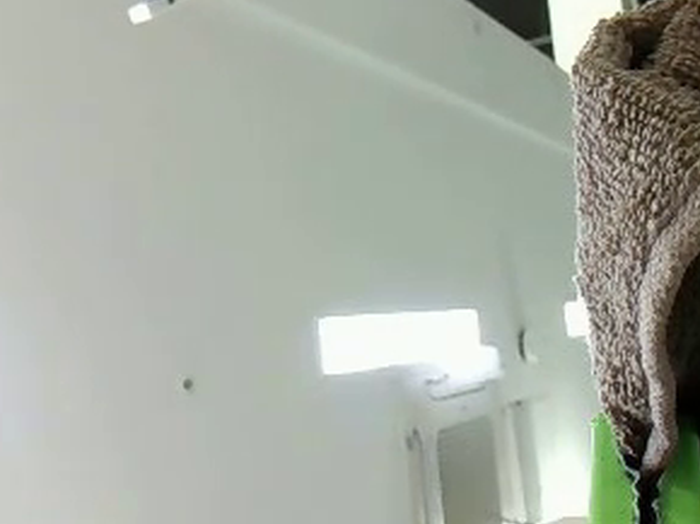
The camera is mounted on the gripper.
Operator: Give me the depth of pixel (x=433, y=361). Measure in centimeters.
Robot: 319.8 cm
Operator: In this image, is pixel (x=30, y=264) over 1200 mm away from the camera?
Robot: yes
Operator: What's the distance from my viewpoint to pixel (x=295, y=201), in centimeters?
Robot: 263.1 cm
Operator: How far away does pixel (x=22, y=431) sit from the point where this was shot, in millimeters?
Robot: 1714 mm
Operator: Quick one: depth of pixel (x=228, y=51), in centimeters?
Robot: 243.9 cm
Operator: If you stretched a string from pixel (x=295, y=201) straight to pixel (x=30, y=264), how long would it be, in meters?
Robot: 1.001 m
